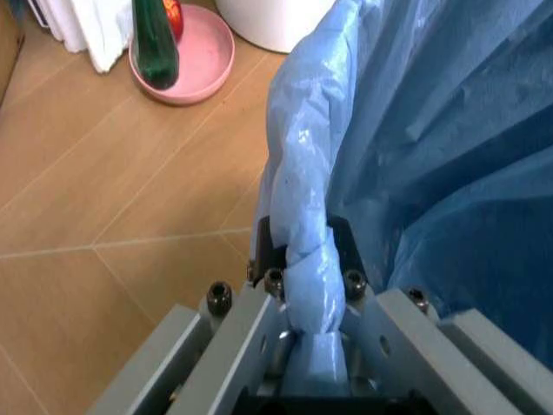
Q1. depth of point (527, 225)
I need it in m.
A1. It's about 0.182 meters away.

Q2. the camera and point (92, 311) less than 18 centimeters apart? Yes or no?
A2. No.

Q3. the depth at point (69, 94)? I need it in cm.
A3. Approximately 53.3 centimeters.

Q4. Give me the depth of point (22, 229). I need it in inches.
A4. Somewhere near 17.0 inches.

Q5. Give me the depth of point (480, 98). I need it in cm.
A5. Looks like 16.8 centimeters.

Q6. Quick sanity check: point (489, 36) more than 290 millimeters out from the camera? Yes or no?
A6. No.

